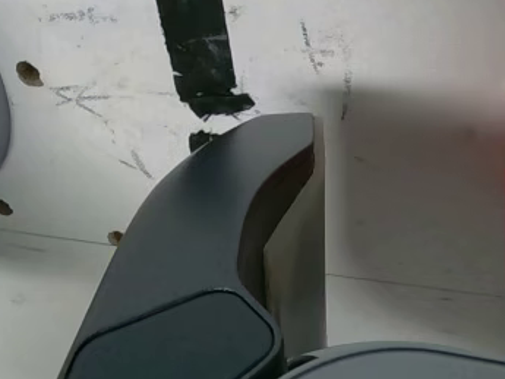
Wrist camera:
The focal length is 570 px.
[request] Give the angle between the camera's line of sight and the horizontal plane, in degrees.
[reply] 49
